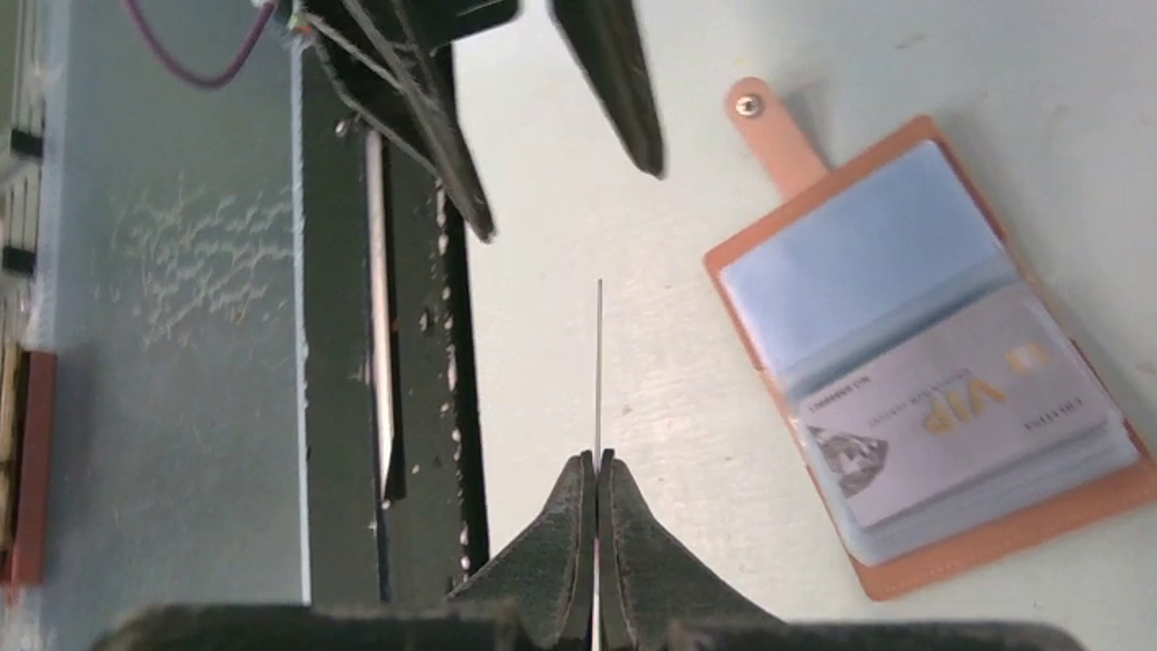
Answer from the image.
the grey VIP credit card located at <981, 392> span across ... 5.5 cm
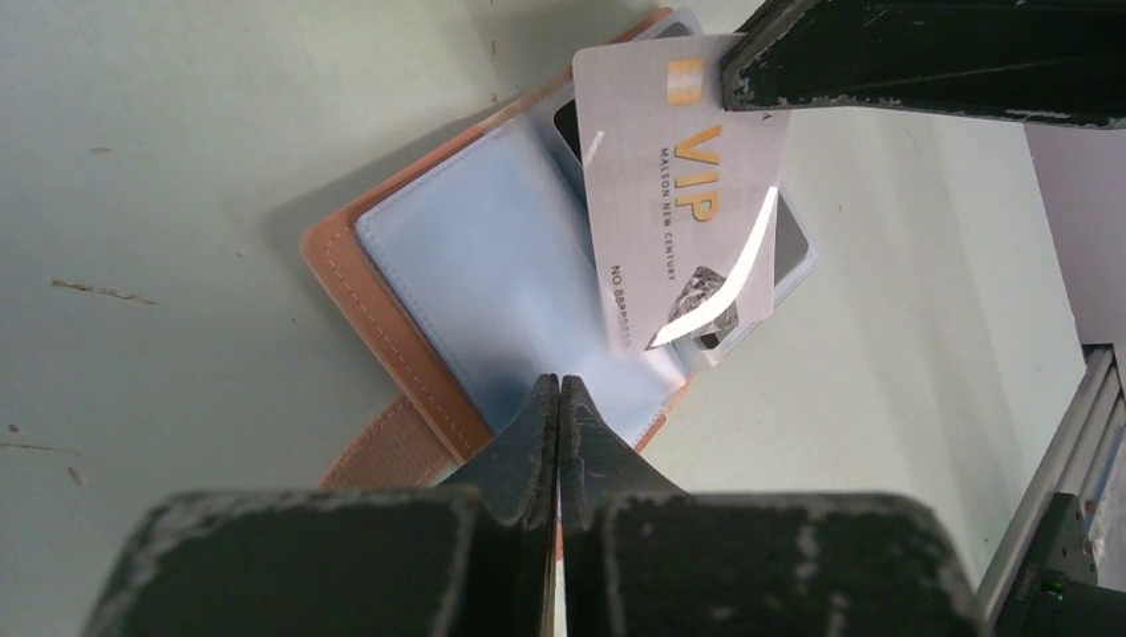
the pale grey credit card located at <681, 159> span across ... 5.1 cm
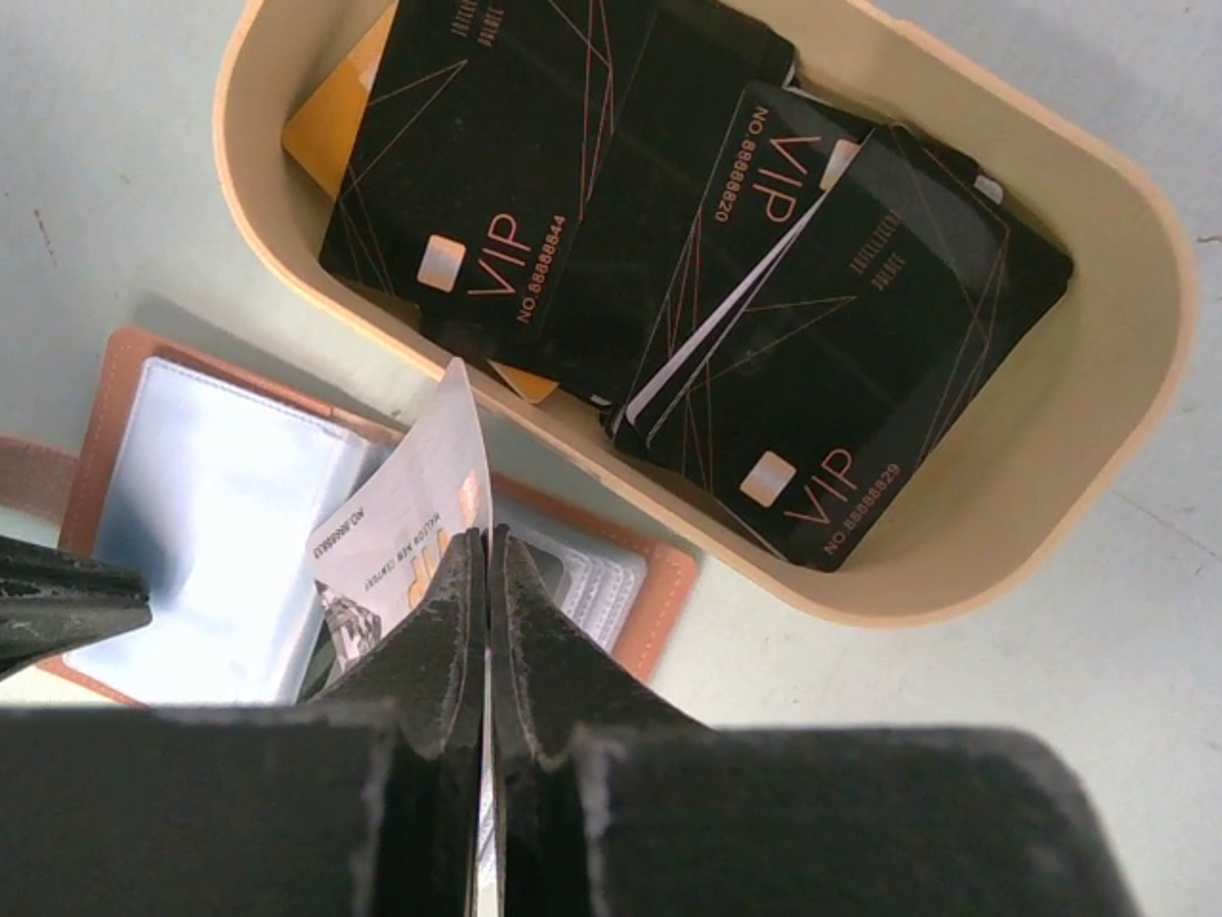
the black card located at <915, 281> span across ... 5.2 cm
